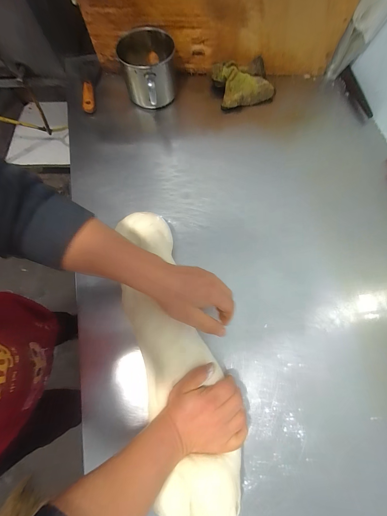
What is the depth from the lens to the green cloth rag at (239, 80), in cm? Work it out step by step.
Opposite edges: (213, 85), (266, 76)
True span parallel to the image plane ≈ 14.3 cm
Span in pixels = √((266 − 213)² + (85 − 76)²) = 54 px
Focal length ≈ 220 px
Distance from the camera = focal length × true span ÷ span in pixels = 220 × 14.3 ÷ 54 = 58.3 cm
